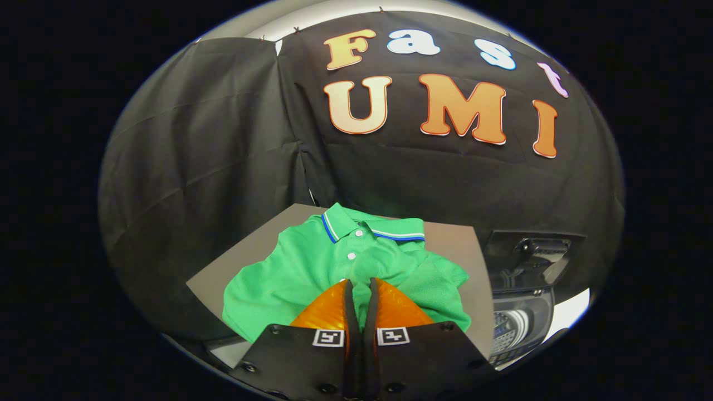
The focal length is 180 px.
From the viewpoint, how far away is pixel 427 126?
0.678 meters

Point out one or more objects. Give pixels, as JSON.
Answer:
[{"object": "washing machine", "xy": [521, 323]}, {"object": "grey worktop", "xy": [238, 264]}, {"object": "green polo shirt", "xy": [334, 267]}]

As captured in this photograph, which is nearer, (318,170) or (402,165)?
(402,165)

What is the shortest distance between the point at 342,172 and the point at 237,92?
2.459 feet

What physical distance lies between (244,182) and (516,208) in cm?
129.8

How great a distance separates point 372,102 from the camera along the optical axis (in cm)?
70.5

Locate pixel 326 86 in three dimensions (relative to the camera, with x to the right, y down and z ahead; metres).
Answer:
(-0.179, -0.716, 0.723)

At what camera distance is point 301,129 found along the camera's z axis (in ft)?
2.893

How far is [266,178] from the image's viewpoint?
799 mm

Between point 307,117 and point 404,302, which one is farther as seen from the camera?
point 307,117

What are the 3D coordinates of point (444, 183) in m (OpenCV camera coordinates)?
(0.387, -0.129, 0.775)

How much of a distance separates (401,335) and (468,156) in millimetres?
825

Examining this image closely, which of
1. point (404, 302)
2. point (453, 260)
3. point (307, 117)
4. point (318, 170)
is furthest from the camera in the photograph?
point (318, 170)

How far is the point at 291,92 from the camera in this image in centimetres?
74.7

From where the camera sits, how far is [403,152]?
0.785 m

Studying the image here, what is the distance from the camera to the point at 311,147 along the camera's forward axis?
0.962m

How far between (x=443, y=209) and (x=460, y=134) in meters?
0.422

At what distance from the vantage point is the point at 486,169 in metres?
0.658
